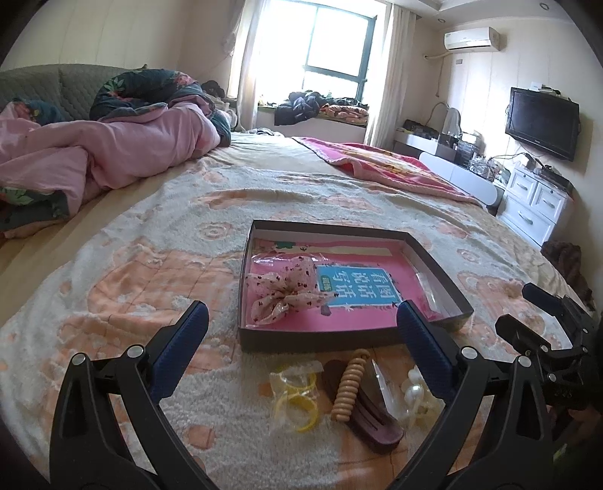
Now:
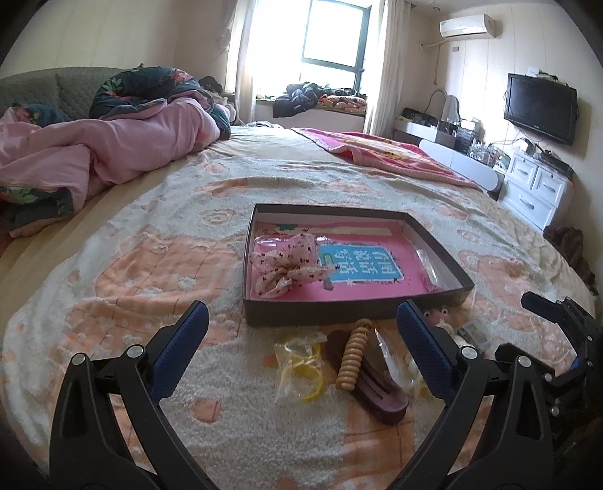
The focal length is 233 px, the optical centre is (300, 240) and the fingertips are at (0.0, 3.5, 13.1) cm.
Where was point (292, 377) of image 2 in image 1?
[287, 408]
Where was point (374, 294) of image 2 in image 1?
[372, 323]
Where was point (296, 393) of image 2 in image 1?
[291, 425]
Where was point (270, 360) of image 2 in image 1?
[265, 388]
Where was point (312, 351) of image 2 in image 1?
[308, 381]
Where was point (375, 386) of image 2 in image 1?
[371, 417]
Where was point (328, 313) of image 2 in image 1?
[325, 343]
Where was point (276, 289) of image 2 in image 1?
[272, 315]
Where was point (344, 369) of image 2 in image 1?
[340, 400]
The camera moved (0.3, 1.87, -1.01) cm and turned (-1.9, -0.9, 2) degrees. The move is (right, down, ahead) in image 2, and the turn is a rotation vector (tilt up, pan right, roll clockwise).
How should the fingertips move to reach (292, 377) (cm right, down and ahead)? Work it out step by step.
In image 1: (287, 408)
Lens distortion: too large to triangulate
Estimated depth ≈ 16.3 cm
Right of the camera ≈ -0.7 cm
Down from the camera ≈ 10.9 cm
Offset = (right, down, depth) − fingertips = (-0.7, 10.9, 16.3) − (0.0, 3.5, 13.1) = (-0.7, 7.4, 3.2) cm
Would closing now pinch that exact spot? no
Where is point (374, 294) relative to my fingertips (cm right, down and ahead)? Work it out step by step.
In image 1: (372, 323)
Lens distortion: too large to triangulate
Estimated depth ≈ 28.1 cm
Right of the camera ≈ 9.4 cm
Down from the camera ≈ 6.8 cm
Offset = (right, down, depth) − fingertips = (9.4, 6.8, 28.1) − (0.0, 3.5, 13.1) = (9.4, 3.3, 15.0) cm
Would closing now pinch that exact spot? no
